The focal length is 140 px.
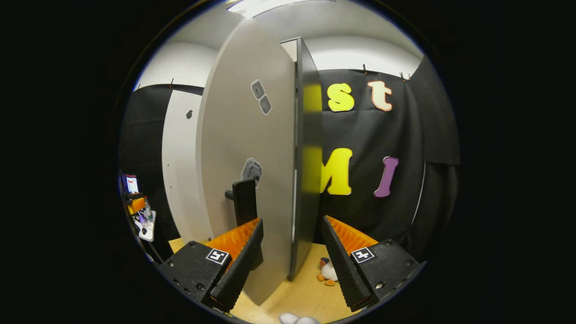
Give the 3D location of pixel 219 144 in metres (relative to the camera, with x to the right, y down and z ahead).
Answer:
(-0.078, -0.036, 0.136)

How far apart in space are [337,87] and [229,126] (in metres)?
0.860

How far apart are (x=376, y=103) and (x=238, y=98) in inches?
33.61

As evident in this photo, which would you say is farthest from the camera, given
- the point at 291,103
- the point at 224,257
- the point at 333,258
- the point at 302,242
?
the point at 302,242

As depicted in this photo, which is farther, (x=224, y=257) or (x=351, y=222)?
(x=351, y=222)

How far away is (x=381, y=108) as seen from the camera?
0.584 meters

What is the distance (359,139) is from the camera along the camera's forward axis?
688mm

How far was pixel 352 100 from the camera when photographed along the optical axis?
65.1cm

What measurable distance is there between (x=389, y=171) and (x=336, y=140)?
0.398 m

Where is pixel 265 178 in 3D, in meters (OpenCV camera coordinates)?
(-0.038, 0.011, 0.230)

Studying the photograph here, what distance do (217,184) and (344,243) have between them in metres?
0.145

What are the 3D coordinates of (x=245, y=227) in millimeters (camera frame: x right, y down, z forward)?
(-45, 64, 126)

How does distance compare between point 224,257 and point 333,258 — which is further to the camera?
point 333,258

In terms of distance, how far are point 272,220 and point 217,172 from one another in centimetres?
17.1

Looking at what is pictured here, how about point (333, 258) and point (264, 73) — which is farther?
point (264, 73)

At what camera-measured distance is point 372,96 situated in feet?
1.917

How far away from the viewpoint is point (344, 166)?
74.8 centimetres

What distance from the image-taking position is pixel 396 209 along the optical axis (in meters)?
0.645

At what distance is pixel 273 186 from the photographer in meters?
0.257

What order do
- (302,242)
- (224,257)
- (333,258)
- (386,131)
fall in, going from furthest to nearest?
(386,131) > (302,242) > (333,258) > (224,257)

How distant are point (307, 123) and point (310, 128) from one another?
30 millimetres

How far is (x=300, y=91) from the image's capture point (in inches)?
11.50

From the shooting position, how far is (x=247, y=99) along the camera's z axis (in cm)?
16.2
